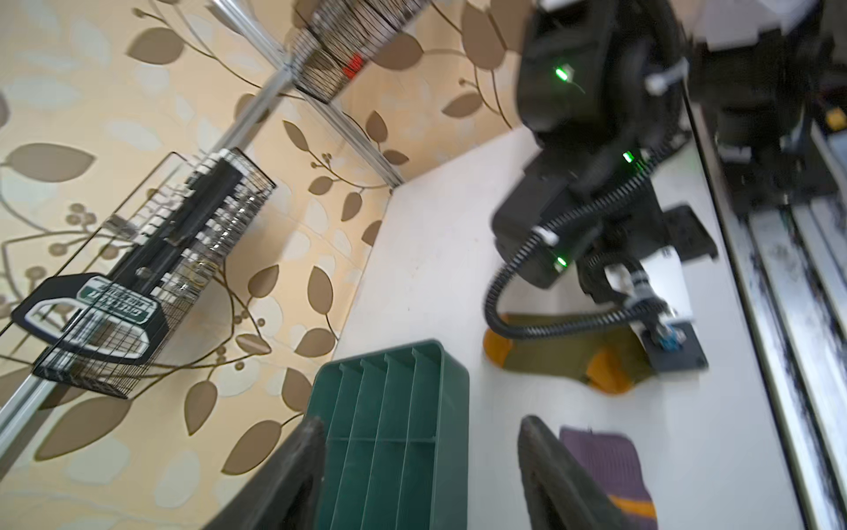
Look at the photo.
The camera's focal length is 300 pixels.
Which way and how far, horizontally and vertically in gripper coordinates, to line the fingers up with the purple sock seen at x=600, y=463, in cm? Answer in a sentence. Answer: The in-plane displacement from the gripper axis to the purple sock seen at x=600, y=463 amounts to 17.5 centimeters to the right and 20.4 centimeters down.
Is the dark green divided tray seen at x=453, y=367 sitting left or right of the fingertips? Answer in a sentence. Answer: In the photo, the dark green divided tray seen at x=453, y=367 is found to the right of the gripper.
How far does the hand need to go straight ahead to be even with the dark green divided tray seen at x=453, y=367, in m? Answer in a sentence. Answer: The gripper's remaining advance to be level with the dark green divided tray seen at x=453, y=367 is 0.247 meters.
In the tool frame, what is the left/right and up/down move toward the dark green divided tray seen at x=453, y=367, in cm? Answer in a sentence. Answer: In the gripper's frame, pointing the fingers straight at the dark green divided tray seen at x=453, y=367 calls for a shift of 4.5 centimeters to the right and 21.6 centimeters down.
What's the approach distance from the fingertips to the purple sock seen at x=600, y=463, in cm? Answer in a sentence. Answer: To be level with the purple sock seen at x=600, y=463, the gripper must still advance 11.4 centimeters.
